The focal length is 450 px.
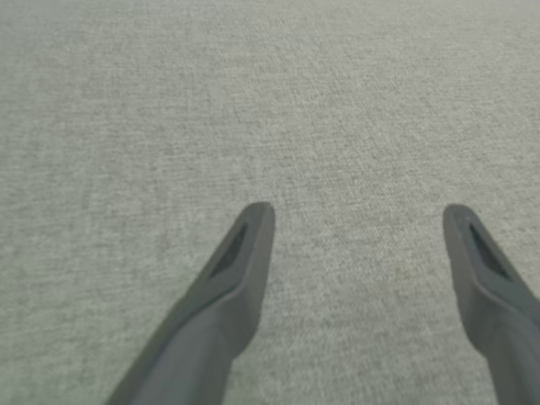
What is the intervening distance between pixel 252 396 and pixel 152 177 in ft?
0.24

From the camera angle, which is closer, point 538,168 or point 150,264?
point 150,264

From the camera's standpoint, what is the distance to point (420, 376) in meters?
0.10

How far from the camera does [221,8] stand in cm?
23.9

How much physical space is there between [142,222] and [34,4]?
0.543ft

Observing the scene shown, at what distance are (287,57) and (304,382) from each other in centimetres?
14.5

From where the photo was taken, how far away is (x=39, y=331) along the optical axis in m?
0.12

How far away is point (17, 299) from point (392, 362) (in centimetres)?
9.0

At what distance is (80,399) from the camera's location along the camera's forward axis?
104 mm

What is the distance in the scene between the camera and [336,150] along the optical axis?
15.8cm

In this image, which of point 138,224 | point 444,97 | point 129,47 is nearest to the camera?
point 138,224

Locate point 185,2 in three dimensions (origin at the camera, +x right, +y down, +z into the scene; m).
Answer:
(-0.043, -0.104, 0.244)

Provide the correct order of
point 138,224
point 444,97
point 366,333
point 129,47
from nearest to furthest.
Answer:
point 366,333, point 138,224, point 444,97, point 129,47

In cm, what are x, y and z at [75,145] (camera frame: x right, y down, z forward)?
(-6.0, -1.8, 15.9)

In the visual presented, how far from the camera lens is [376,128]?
0.17 m

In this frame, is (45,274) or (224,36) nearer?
(45,274)

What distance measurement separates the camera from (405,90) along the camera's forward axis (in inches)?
7.39

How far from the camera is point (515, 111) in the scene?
0.588 feet

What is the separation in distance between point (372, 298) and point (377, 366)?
19mm

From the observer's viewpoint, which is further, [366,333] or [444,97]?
[444,97]

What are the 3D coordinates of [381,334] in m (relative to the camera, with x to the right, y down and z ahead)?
(0.028, 0.033, 0.111)

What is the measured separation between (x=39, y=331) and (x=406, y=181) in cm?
10.8

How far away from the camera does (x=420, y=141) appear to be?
0.16 meters
